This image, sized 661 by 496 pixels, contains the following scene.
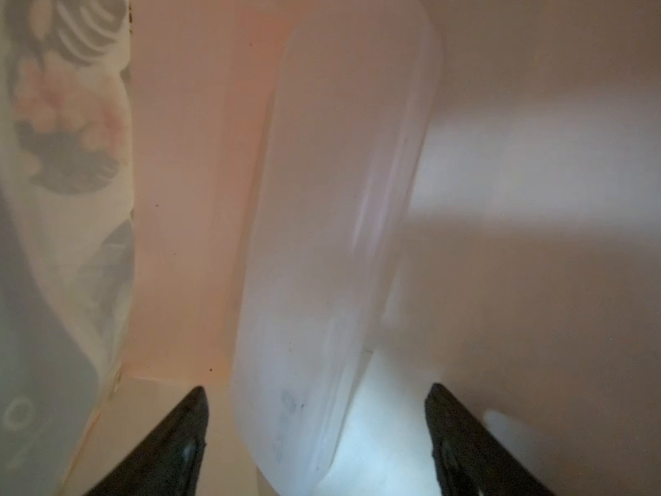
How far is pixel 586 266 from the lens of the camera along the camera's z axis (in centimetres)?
7.0

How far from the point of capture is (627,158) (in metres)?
0.065

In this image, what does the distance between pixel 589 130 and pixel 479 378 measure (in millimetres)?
70

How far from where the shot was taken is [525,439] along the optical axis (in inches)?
3.12

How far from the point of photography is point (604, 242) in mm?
68

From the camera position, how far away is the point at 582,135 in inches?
2.80

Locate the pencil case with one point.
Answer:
(334, 257)

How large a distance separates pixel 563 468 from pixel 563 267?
46 mm

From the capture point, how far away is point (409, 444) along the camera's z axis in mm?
110

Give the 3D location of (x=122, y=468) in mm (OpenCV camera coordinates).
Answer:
(-48, 47, 63)

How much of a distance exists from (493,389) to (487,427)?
0.036ft

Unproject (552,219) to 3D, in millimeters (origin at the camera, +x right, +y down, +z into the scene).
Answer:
(58, -7, 76)

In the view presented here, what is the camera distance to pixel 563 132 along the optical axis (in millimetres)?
74

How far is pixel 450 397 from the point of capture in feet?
0.292
